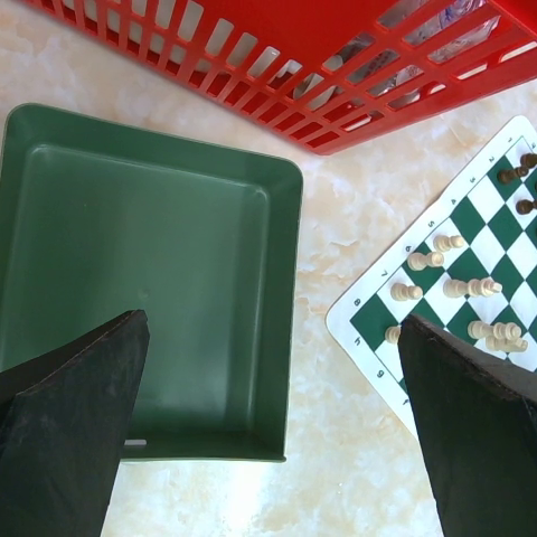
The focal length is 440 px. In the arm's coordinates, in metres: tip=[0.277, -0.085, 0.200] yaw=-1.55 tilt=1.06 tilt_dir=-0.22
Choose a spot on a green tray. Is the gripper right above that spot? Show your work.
Green tray: at (119, 218)
Spot straight below the gripper: (173, 328)
Gap right in the picture ≈ -0.041 m
Gap up in the picture ≈ 0.078 m
Picture right, in the arm's axes = (cos(yaw), sin(yaw)) = (cos(-1.55), sin(-1.55)) = (0.021, -1.000)
Picture up, in the arm's axes = (-sin(yaw), cos(yaw)) = (1.000, 0.021)
Move = gap right · picture right + gap up · picture up = -0.041 · (0.021, -1.000) + 0.078 · (1.000, 0.021) = (0.077, 0.043) m
Target = tip + move = (0.277, -0.085) + (0.077, 0.043) = (0.354, -0.042) m
Distance to move = √(0.077² + 0.043²) = 0.088 m
Lined up (within 0.02 m)? 0.088 ≥ 0.02, so no
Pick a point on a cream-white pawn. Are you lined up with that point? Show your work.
Cream-white pawn: at (402, 291)
Spot straight below the gripper: (173, 328)
Gap right in the picture ≈ 0.195 m
Gap up in the picture ≈ 0.032 m
Picture right, in the arm's axes = (cos(yaw), sin(yaw)) = (cos(-1.55), sin(-1.55)) = (0.021, -1.000)
Picture up, in the arm's axes = (-sin(yaw), cos(yaw)) = (1.000, 0.021)
Move = gap right · picture right + gap up · picture up = 0.195 · (0.021, -1.000) + 0.032 · (1.000, 0.021) = (0.036, -0.194) m
Target = tip + move = (0.277, -0.085) + (0.036, -0.194) = (0.313, -0.279) m
Distance to move = √(0.036² + (-0.194)²) = 0.197 m
Lined up (within 0.02 m)? 0.197 ≥ 0.02, so no
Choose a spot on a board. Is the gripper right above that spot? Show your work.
Board: at (474, 209)
Spot straight below the gripper: (173, 328)
Gap right in the picture ≈ 0.292 m
Gap up in the picture ≈ 0.117 m
Picture right, in the arm's axes = (cos(yaw), sin(yaw)) = (cos(-1.55), sin(-1.55)) = (0.021, -1.000)
Picture up, in the arm's axes = (-sin(yaw), cos(yaw)) = (1.000, 0.021)
Move = gap right · picture right + gap up · picture up = 0.292 · (0.021, -1.000) + 0.117 · (1.000, 0.021) = (0.123, -0.290) m
Target = tip + move = (0.277, -0.085) + (0.123, -0.290) = (0.400, -0.375) m
Distance to move = √(0.123² + (-0.290)²) = 0.315 m
Lined up (within 0.02 m)? 0.315 ≥ 0.02, so no
